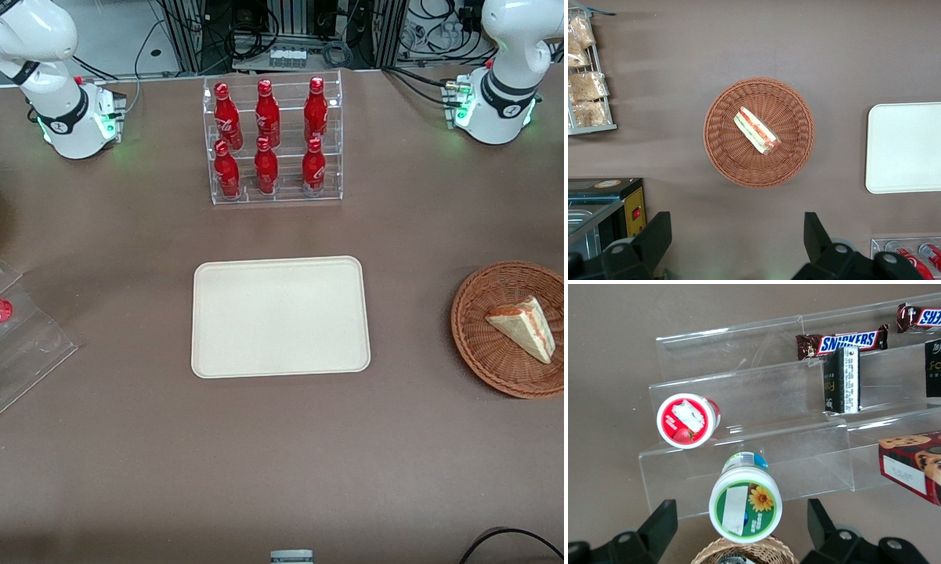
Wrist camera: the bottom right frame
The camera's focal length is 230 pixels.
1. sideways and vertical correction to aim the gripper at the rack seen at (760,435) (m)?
right 0.013 metres; up 0.028 metres
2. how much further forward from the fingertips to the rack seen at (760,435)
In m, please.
0.098 metres
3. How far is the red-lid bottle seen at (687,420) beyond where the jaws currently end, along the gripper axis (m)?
0.068 metres
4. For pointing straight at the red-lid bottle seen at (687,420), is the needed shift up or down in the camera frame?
up
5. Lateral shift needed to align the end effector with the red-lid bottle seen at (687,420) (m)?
left 0.058 metres
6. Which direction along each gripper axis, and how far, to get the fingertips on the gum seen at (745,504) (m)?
right 0.001 metres; down 0.004 metres; forward 0.004 metres
